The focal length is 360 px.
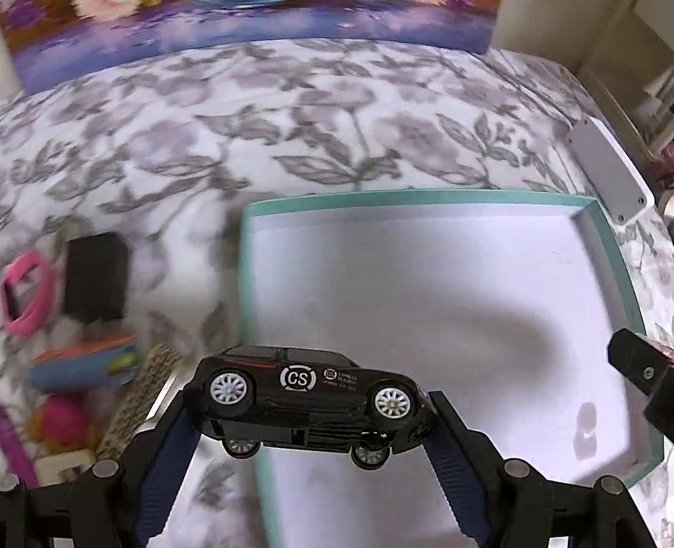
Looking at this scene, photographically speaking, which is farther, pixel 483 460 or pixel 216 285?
pixel 216 285

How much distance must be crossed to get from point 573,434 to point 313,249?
0.750 feet

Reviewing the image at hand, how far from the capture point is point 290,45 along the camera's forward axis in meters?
0.34

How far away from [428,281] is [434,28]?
32.5 cm

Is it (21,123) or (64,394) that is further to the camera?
(21,123)

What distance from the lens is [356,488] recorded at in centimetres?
17.7

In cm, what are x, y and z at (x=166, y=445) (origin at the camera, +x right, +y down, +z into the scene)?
(-4.2, 4.2, 7.5)

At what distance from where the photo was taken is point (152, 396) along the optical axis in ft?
0.57

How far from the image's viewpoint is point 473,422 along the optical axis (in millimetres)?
199

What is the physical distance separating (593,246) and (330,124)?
25.6 centimetres

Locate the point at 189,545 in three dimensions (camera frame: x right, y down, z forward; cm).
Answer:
(-8.3, 15.6, 15.2)

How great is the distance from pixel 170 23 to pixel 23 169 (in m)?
0.22

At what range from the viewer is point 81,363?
0.15m

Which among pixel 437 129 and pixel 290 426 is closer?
pixel 290 426

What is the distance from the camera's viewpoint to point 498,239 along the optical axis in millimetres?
256

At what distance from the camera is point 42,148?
25.8 cm

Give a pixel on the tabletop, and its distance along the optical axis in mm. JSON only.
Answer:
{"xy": [144, 133], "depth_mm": 254}

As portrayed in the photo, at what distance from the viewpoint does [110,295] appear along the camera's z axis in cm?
18.7
